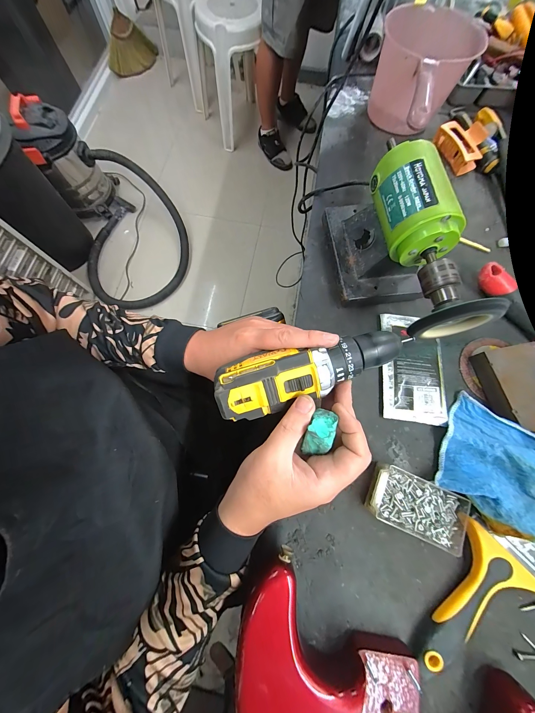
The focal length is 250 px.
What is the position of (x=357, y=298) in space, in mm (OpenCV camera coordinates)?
(120, -77, 327)

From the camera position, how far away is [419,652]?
0.24 meters

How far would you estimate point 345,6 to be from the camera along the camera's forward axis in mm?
533

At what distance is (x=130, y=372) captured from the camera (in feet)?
1.33

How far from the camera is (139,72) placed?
1.56 m

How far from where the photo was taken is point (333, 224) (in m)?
0.35

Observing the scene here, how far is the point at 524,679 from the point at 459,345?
0.34m

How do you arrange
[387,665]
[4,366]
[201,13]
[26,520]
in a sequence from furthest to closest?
[201,13], [387,665], [4,366], [26,520]

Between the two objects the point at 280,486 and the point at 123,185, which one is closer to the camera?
the point at 280,486

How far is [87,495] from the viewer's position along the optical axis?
9.60 inches

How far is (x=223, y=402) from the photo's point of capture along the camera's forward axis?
0.23 metres

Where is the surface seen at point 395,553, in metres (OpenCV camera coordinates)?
(0.141, 0.217, 0.271)

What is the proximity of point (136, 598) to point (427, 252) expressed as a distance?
1.485 ft

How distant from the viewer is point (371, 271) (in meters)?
0.32

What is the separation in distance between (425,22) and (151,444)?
2.294ft

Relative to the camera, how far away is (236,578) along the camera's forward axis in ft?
0.80

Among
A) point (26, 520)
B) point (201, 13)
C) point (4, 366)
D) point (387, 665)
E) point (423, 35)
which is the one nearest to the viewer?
point (26, 520)

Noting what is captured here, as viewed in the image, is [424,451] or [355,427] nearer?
[355,427]

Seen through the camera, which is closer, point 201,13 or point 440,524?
point 440,524

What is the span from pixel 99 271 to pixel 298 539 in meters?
1.41

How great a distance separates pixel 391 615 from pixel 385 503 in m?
0.11

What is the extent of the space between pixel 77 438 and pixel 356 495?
0.30 meters

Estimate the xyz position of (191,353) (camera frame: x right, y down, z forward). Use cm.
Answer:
(-9.5, -0.3, 30.7)
